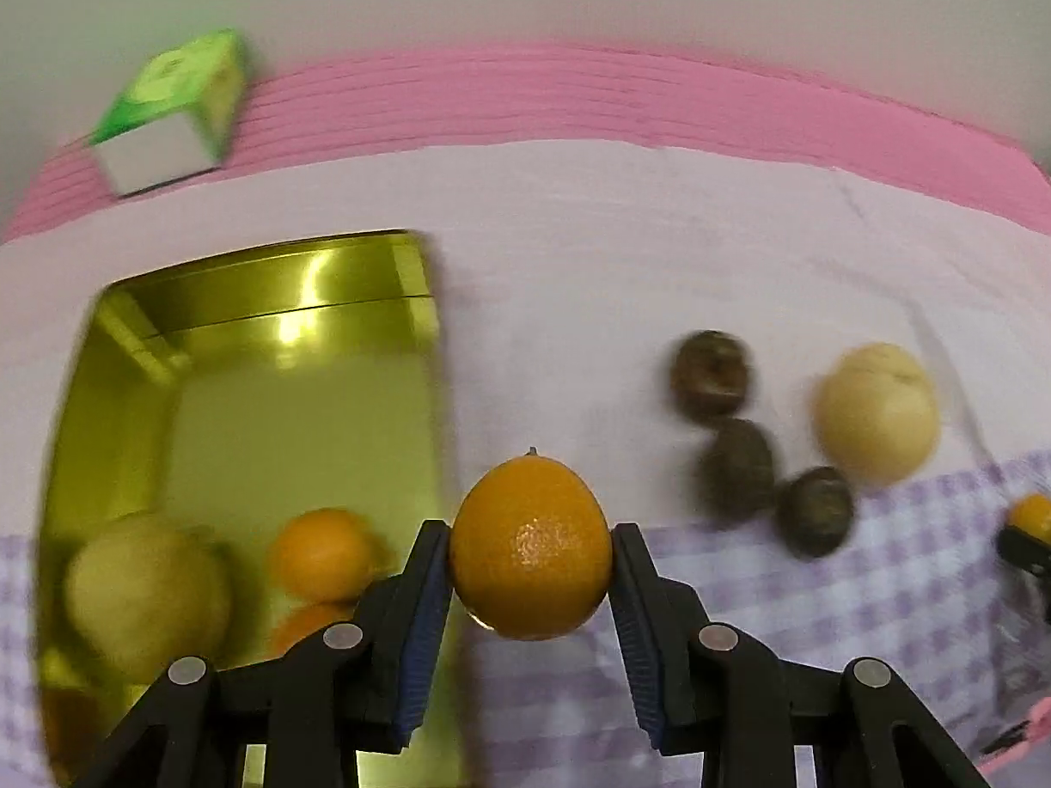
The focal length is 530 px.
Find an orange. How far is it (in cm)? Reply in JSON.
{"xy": [532, 540], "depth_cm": 9.9}
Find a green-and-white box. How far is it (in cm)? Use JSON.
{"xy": [164, 129], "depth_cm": 25.1}
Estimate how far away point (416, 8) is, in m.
0.323
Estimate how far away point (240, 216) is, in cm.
27.1
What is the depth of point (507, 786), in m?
0.154
